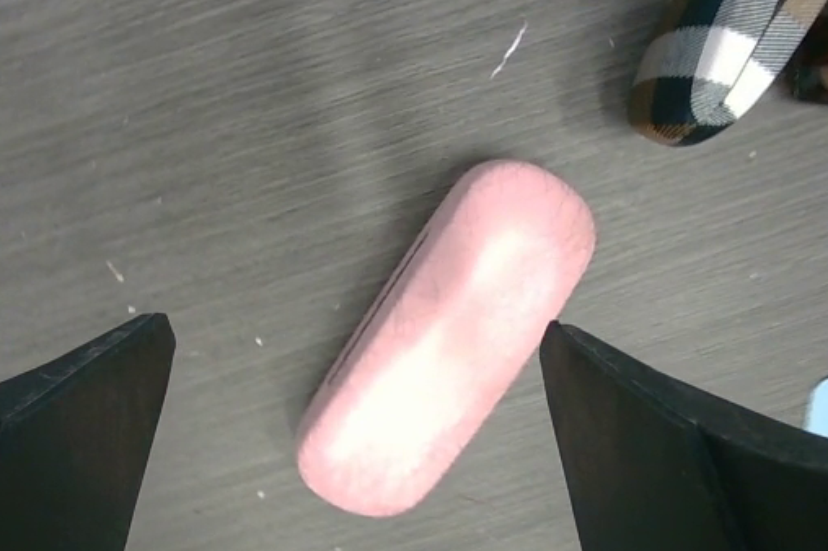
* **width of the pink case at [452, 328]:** 6.2 cm
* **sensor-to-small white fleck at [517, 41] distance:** 25.7 cm
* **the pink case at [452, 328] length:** 15.5 cm
